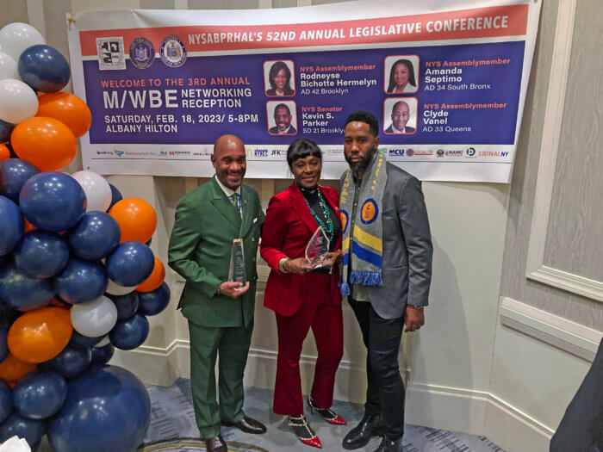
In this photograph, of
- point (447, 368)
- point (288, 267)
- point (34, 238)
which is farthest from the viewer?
point (447, 368)

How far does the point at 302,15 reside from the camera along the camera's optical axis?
2123 mm

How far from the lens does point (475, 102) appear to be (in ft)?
6.57

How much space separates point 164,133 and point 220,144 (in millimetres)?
647

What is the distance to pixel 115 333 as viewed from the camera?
1.88m

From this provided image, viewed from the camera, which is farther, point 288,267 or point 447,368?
point 447,368

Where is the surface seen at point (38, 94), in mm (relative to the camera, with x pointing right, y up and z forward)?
(-1116, 559, 1807)

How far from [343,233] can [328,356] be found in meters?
0.71

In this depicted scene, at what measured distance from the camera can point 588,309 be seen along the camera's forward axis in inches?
71.9

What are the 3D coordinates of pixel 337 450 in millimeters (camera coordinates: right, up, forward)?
(185, -1166, 2211)

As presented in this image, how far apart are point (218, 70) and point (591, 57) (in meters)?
1.72

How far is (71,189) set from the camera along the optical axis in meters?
1.50

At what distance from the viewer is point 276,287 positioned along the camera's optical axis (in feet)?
6.91

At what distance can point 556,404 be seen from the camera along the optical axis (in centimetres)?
199

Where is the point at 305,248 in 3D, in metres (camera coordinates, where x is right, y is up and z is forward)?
(0.02, -0.11, 2.05)

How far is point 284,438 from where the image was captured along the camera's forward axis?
2.30 meters

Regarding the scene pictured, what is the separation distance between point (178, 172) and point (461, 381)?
1967 mm

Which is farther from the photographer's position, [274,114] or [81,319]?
[274,114]

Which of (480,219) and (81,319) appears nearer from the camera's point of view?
(81,319)

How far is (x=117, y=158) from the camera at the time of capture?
100 inches

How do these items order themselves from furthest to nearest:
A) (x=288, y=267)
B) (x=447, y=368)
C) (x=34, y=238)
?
(x=447, y=368)
(x=288, y=267)
(x=34, y=238)

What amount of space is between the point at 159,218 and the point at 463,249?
176 cm

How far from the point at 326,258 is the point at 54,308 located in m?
1.16
